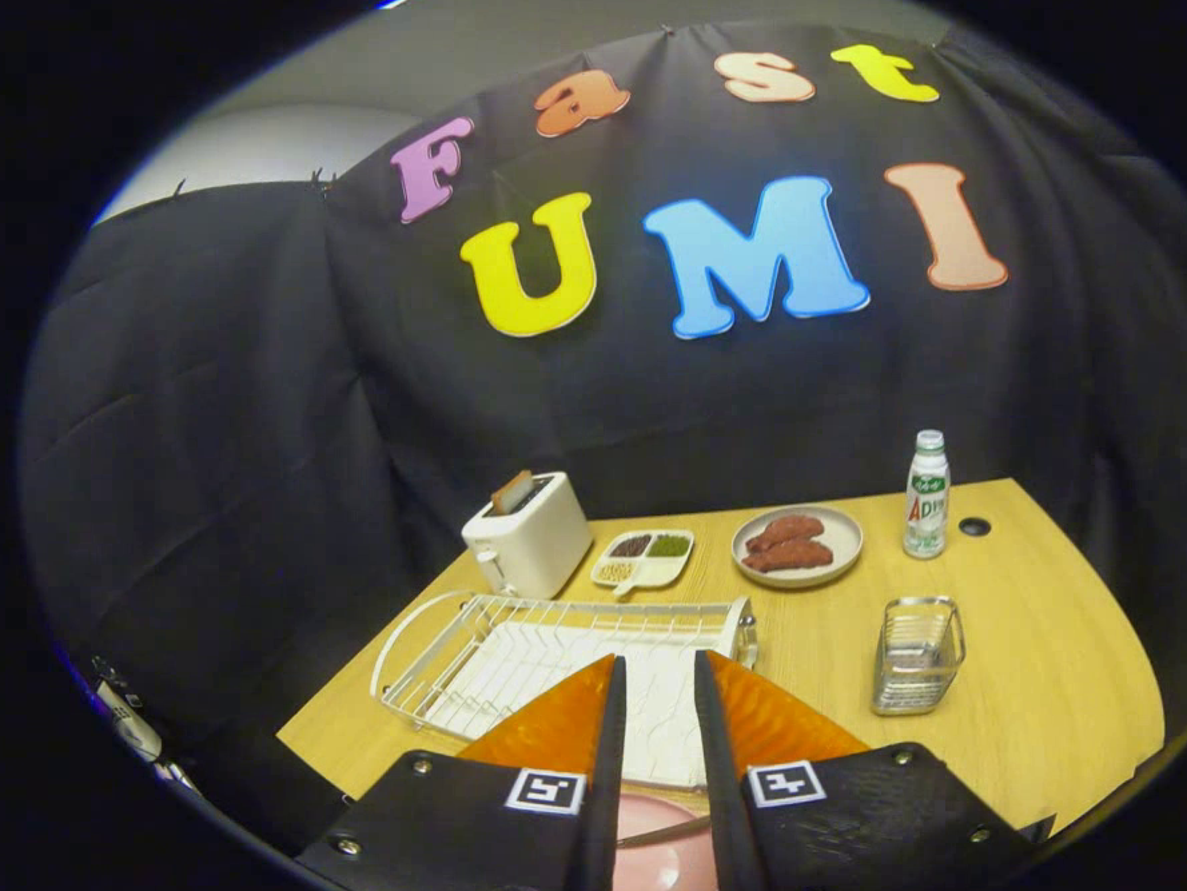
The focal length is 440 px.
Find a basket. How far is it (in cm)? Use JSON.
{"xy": [917, 653], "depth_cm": 35.0}
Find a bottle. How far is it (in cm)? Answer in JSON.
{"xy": [927, 494], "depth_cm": 48.5}
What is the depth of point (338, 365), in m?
0.88
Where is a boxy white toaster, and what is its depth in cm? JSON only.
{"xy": [526, 533], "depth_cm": 62.6}
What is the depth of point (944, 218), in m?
0.50
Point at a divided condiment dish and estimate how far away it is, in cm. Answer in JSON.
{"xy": [644, 557], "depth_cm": 71.1}
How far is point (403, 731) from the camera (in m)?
0.41
